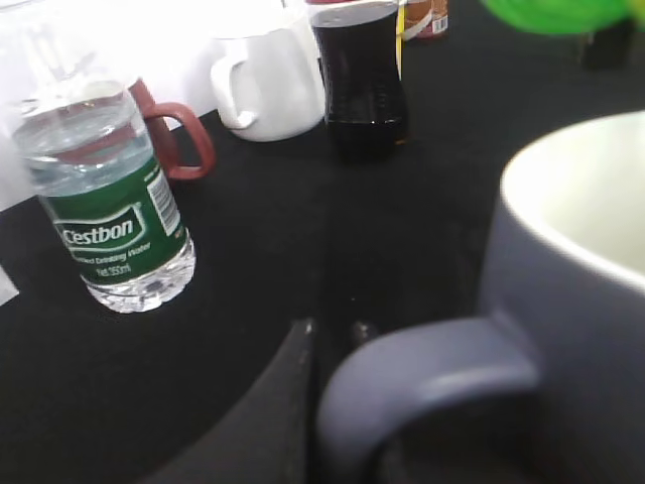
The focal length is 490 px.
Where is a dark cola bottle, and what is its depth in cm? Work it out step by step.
Pixel: (360, 71)
Endpoints: (323, 81), (400, 77)
Size in the image = √((400 − 323)² + (81 − 77)²) = 77 px
Real size ≈ 5.4 cm
Distance = focal length × real size / size in the image = 490 × 5.4 / 77 = 34.4 cm
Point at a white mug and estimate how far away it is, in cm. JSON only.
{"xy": [270, 82], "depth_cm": 39.9}
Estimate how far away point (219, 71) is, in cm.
37.4
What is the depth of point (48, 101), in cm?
20.8
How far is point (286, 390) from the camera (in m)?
0.083
